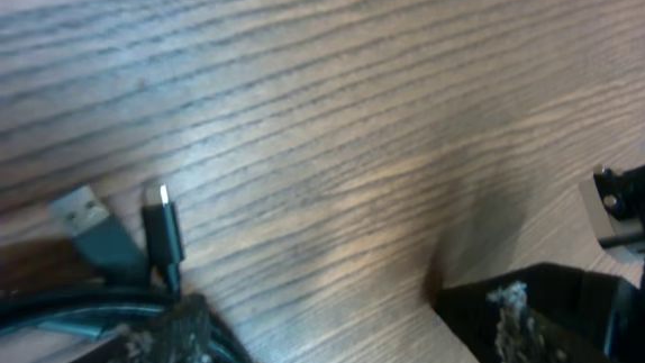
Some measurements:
Q: Guess the length of the connector at (103, 242). [metres] Answer in JSON.
A: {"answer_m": 0.038}
Q: What is the distance between the camera and the connector at (103, 242)? [metres] Answer in JSON.
A: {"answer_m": 0.121}
